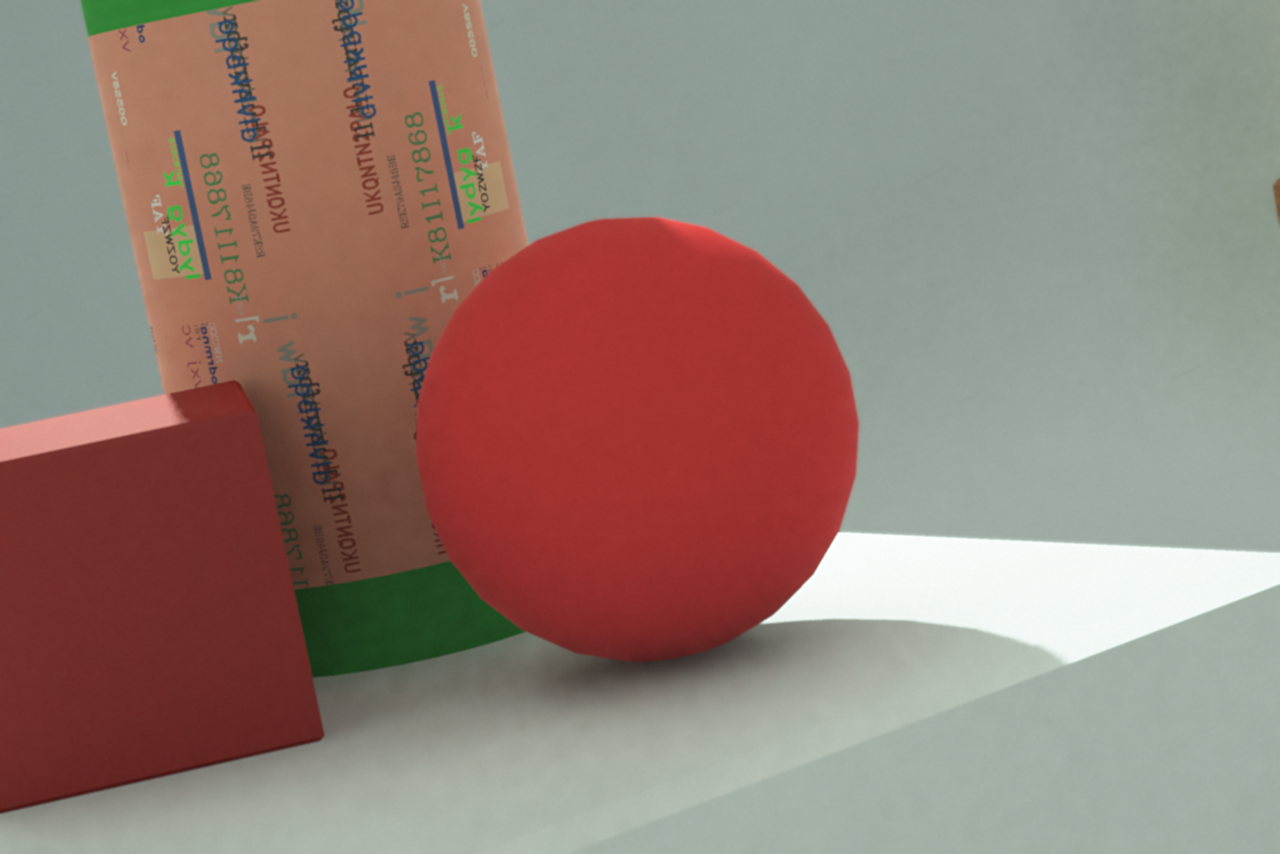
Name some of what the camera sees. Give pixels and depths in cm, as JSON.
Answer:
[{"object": "ball", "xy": [637, 439], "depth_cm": 44.0}]

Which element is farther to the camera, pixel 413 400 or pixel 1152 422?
pixel 1152 422

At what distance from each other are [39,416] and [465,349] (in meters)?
4.54

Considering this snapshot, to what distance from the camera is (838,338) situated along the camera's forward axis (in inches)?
167.55

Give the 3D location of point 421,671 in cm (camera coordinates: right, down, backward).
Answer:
(-3.5, 3.9, -50.2)

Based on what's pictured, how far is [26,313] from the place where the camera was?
4.87m

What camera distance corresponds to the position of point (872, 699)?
425mm

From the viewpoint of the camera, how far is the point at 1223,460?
4046 millimetres

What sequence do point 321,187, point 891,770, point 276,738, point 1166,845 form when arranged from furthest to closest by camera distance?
point 321,187 → point 276,738 → point 1166,845 → point 891,770

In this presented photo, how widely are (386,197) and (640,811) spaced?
0.15m

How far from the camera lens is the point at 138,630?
1.503 feet

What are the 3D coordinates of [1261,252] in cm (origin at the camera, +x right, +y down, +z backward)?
(78.4, -22.0, -396.7)

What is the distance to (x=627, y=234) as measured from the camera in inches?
18.08

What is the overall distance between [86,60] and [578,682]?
4.37 metres

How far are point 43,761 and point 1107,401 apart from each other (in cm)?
371.0

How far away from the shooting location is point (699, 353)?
444 mm

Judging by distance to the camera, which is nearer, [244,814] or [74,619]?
[244,814]

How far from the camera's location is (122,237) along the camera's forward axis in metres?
4.76
